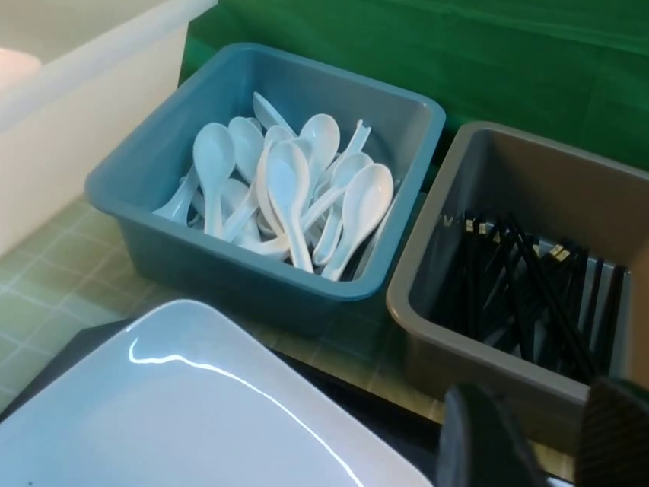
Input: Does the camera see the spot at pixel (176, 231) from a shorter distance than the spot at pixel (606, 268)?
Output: Yes.
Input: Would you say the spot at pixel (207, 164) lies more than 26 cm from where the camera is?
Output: Yes.
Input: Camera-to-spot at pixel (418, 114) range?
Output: About 62.7 cm.
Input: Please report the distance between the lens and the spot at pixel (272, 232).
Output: About 55.5 cm.
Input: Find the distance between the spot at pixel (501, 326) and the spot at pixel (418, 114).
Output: About 20.2 cm.
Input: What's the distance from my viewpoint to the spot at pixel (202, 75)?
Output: About 60.2 cm.
